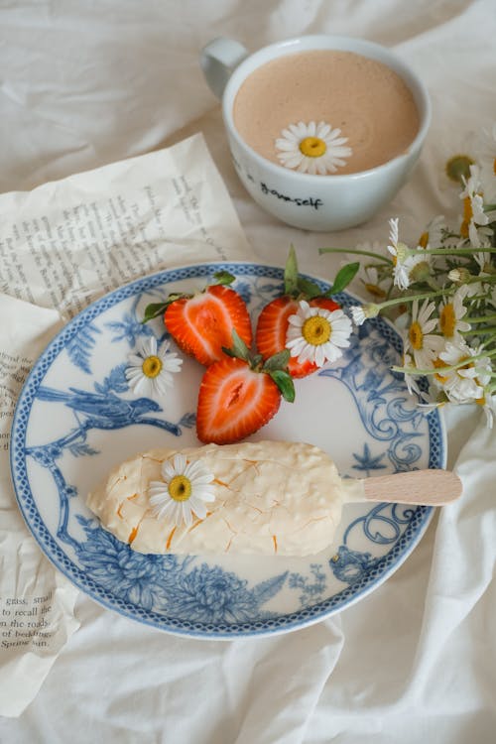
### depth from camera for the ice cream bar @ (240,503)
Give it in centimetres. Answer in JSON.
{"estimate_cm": 43.8}

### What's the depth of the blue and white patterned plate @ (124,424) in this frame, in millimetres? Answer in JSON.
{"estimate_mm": 484}

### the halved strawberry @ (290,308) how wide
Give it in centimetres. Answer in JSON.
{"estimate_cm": 3.6}

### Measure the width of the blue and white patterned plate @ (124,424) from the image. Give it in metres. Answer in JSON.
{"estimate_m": 0.164}

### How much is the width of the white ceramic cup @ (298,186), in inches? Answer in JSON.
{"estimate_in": 3.3}

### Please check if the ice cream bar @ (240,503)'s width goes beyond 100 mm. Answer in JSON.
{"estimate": false}

